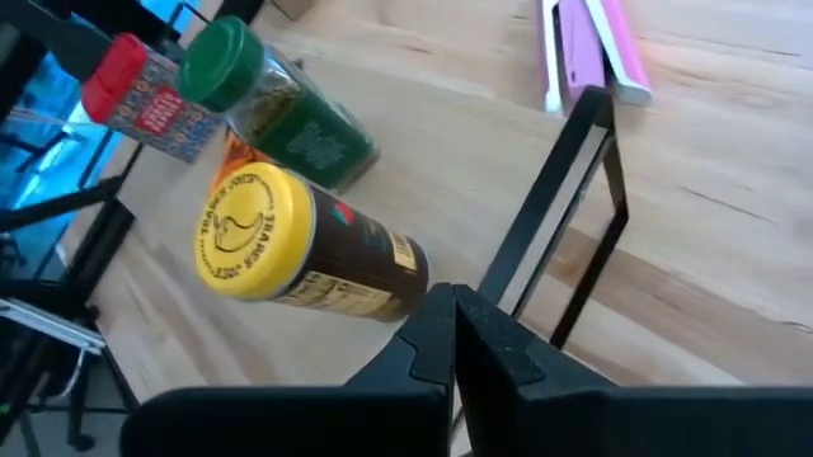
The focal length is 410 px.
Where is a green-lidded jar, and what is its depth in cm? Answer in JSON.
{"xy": [241, 80], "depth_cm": 18.1}
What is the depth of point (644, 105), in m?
0.34
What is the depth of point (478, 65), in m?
0.43
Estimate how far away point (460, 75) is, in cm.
43.5
